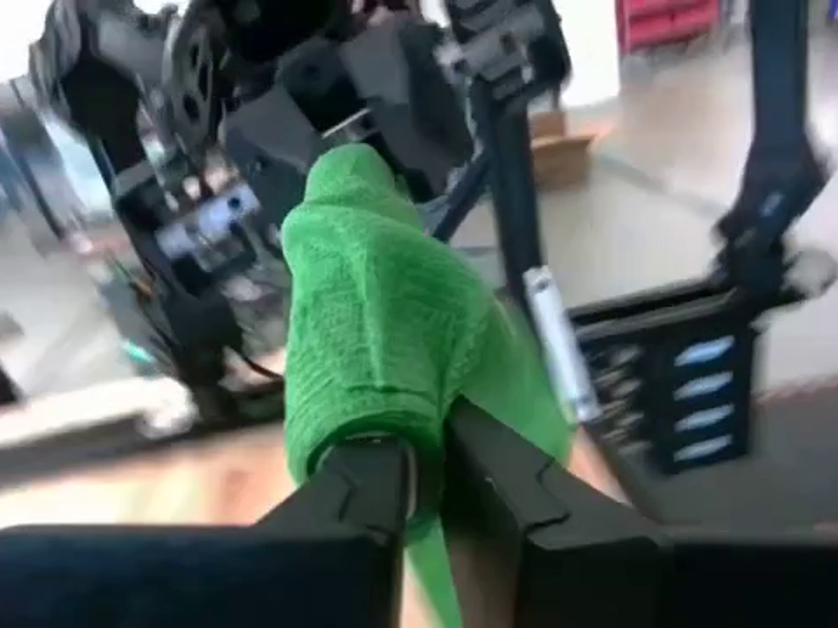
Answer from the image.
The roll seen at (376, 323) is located 2.3 centimetres from the end effector's fingertips.
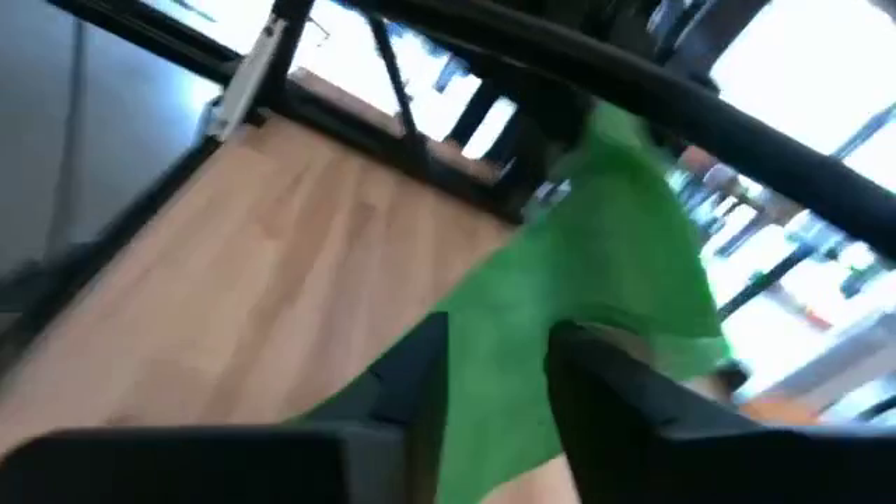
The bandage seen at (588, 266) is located 2.7 centimetres from the end effector's fingertips.
